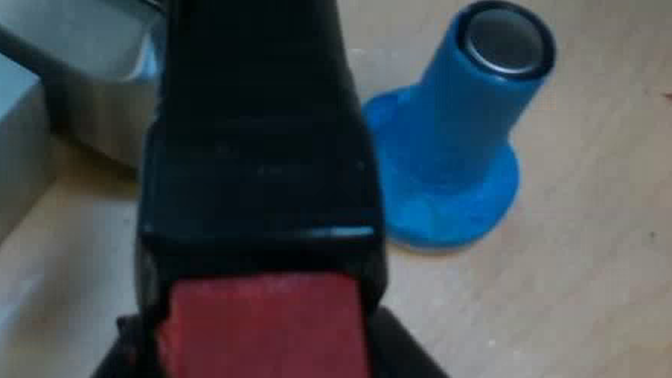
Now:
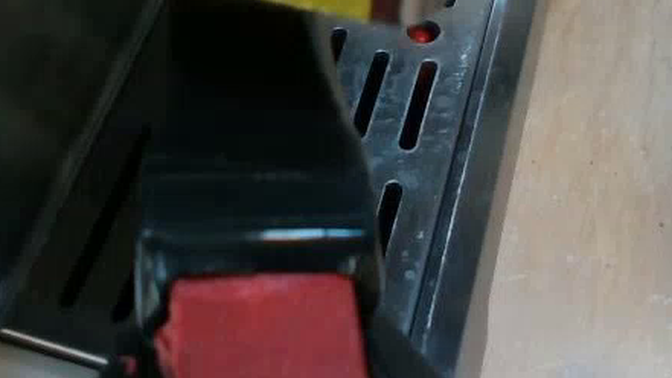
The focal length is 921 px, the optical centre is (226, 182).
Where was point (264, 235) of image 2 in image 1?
moved
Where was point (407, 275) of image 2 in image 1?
out of view
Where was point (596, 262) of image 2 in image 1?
out of view
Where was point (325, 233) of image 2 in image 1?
moved
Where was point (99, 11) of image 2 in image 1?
out of view
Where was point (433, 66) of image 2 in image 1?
out of view
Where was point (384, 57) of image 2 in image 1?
out of view
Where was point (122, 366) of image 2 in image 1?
on the gripper
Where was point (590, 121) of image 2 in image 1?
out of view
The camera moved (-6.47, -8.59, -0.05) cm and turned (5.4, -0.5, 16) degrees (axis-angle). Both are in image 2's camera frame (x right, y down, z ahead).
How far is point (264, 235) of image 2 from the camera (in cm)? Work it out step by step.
Match in image 1: it moved, so can't triangulate
Depth by eye ≈ 9.6 cm
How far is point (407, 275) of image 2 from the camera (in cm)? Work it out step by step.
Match in image 1: out of view, so can't triangulate
Depth by eye ≈ 25.7 cm
